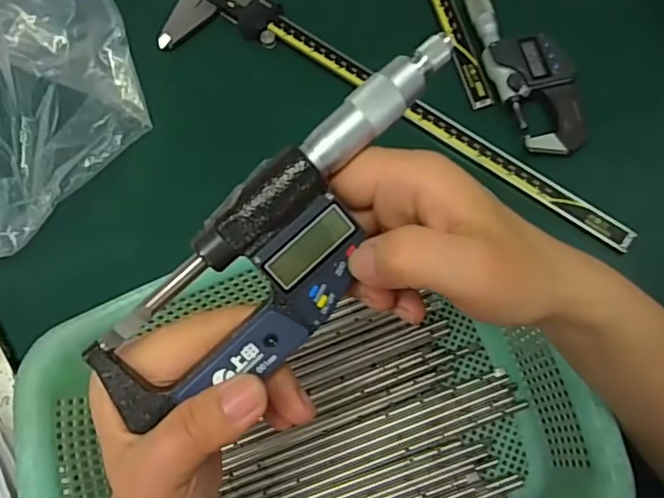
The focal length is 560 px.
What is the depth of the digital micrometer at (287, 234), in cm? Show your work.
Edge pixels: (448, 58), (121, 420)
Real span: about 17.4 cm
Span in pixels = sqrt((448 - 121)^2 + (420 - 58)^2) = 488 px
Distance = focal length * real span / span in pixels = 560 * 17.4 / 488 = 20.0 cm
